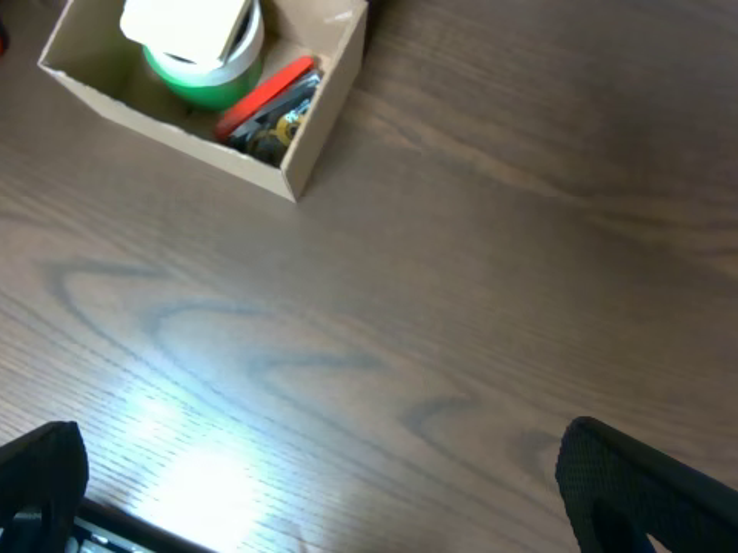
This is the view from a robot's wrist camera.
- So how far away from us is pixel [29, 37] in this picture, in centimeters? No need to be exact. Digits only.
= 42
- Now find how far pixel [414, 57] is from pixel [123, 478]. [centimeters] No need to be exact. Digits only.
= 44
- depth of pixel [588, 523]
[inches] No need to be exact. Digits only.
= 4
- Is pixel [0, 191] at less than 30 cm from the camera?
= nope
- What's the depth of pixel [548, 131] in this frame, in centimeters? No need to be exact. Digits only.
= 44
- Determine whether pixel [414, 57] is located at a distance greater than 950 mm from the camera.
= nope
